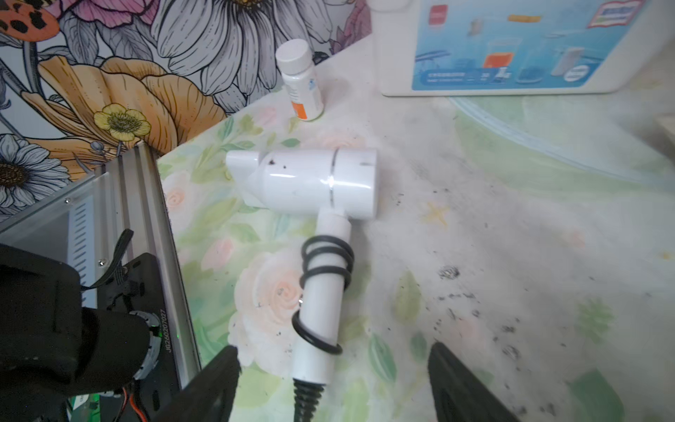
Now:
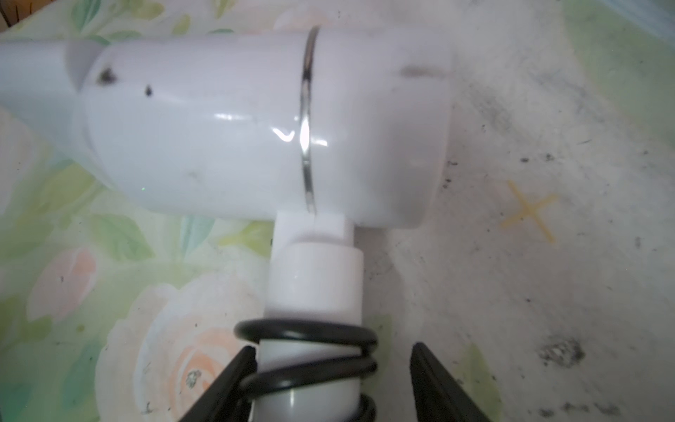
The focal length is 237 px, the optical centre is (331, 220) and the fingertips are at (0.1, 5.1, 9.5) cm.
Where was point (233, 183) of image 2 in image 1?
[307, 198]
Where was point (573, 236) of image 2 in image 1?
[456, 223]
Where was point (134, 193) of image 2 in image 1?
[271, 202]
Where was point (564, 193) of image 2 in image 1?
[453, 205]
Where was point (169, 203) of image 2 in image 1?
[279, 209]
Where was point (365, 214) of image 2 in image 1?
[354, 208]
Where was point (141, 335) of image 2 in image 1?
[255, 274]
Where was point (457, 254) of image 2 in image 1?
[402, 233]
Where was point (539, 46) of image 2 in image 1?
[443, 141]
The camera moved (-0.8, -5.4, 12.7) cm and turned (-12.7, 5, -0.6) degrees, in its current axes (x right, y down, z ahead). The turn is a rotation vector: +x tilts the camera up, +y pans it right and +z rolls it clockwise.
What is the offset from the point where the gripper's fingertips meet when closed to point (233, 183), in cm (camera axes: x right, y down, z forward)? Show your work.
Same point in image 1: (307, 198)
Lens distortion: small
Without the rotation = (307, 198) rotated by (12.7, -5, 0.6) degrees = (285, 142)
Shift in x = 285 - 233 = 52 px
Pixels from centre = 285 - 331 = -46 px
Depth = (focal length * move right - pixels from centre * move ahead) / shift = (237 * (-0.8) - (-46) * 12.7) / 52 = (-189.6 - (-584.2)) / 52 = 394.6 / 52 = 7.6 cm
Right of the camera = (x - centre x) * depth / focal length = (233 - 331) * 7.6 / 237 = -3.1 cm
Down from the camera = (y - centre y) * depth / focal length = (183 - 220) * 7.6 / 237 = -1.2 cm
Offset = (right, down, depth) - fingertips = (-3.1, -1.2, 7.6) - (0.1, 5.1, 9.5) = (-3.2, -6.3, -1.9) cm
Between the fingers? no
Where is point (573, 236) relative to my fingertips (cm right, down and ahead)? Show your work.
Same point in image 1: (456, 223)
Lens distortion: small
Without the rotation = (456, 223) rotated by (12.7, -5, 0.6) degrees = (433, 172)
Shift in x = 433 - 573 = -140 px
Pixels from centre = 433 - 331 = 102 px
Depth = (focal length * move right - pixels from centre * move ahead) / shift = (237 * (-0.8) - 102 * 12.7) / (-140) = (-189.6 - 1295.4) / (-140) = -1485 / (-140) = 10.6 cm
Right of the camera = (x - centre x) * depth / focal length = (573 - 331) * 10.6 / 237 = 10.8 cm
Down from the camera = (y - centre y) * depth / focal length = (236 - 220) * 10.6 / 237 = 0.7 cm
Offset = (right, down, depth) - fingertips = (10.8, 0.7, 10.6) - (0.1, 5.1, 9.5) = (10.7, -4.4, 1.1) cm
Between the fingers? no
